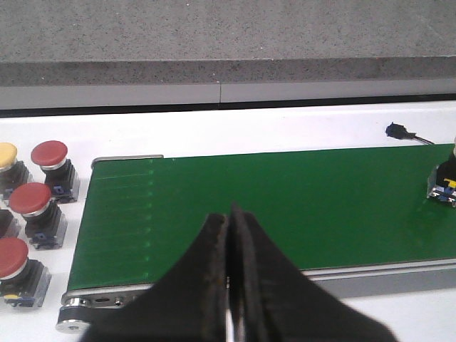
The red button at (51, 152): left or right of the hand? Pretty sure it's left.
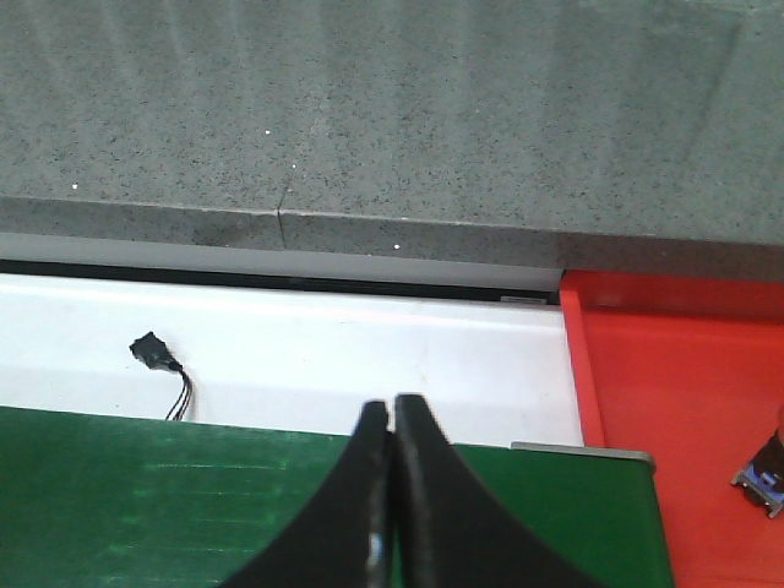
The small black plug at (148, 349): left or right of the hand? Pretty sure it's left.
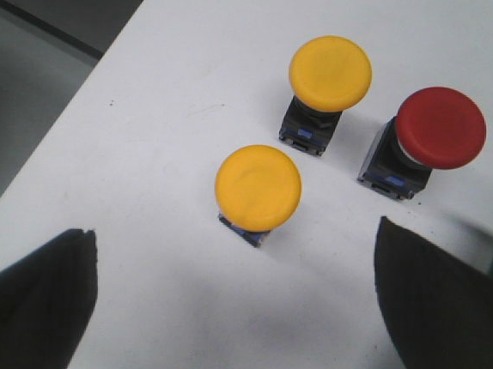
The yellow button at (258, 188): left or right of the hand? Pretty sure it's right.
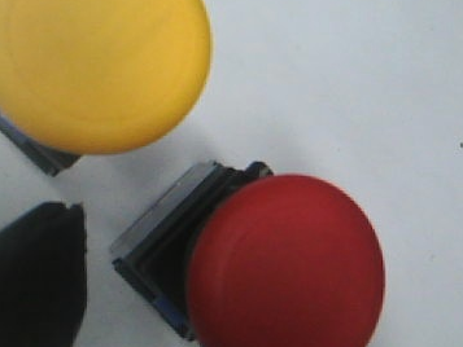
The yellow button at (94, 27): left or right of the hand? Pretty sure it's left.
